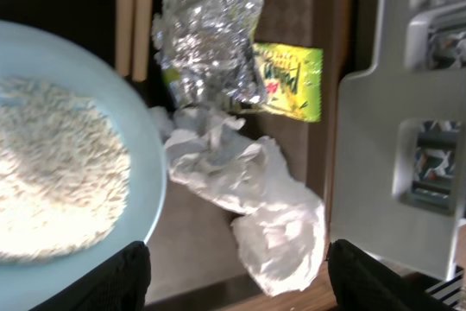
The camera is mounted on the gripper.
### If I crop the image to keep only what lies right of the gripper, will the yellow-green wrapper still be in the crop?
yes

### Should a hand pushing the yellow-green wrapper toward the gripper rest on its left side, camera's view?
no

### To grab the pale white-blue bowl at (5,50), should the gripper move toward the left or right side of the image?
left

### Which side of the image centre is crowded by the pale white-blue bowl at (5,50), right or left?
left

